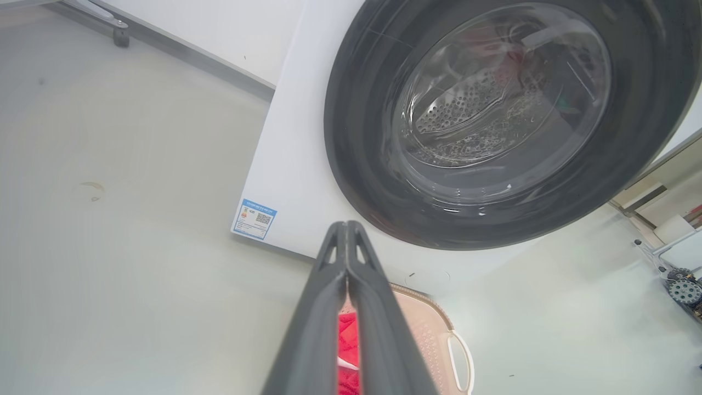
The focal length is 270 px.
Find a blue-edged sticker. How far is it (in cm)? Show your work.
Pixel: (254, 218)
Edge pixels: (237, 214), (269, 227)
Apparent span = √((269 − 237)² + (227 − 214)²) = 35 px
True span ≈ 6.9 cm
Depth = focal length × true span ÷ apparent span = 270 × 6.9 ÷ 35 = 53.2 cm
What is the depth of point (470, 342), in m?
0.740
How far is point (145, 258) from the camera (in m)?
0.494
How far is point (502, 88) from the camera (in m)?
0.371
